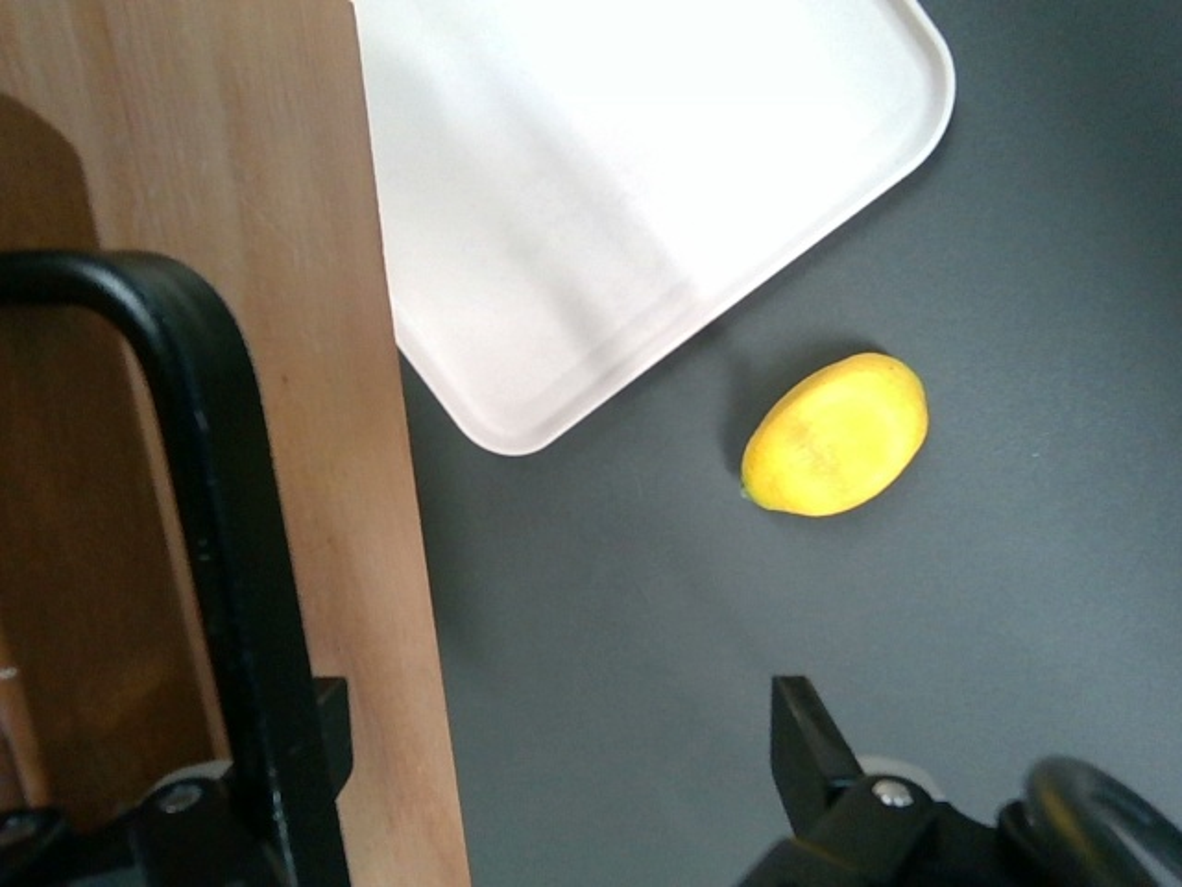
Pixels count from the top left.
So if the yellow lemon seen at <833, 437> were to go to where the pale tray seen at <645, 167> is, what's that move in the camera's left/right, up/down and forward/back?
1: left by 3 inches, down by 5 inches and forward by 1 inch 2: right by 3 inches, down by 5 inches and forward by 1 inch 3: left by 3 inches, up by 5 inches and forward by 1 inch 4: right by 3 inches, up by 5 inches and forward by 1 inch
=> 3
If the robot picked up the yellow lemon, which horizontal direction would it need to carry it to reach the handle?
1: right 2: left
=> 2
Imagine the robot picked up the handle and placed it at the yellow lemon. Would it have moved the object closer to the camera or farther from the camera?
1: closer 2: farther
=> 2
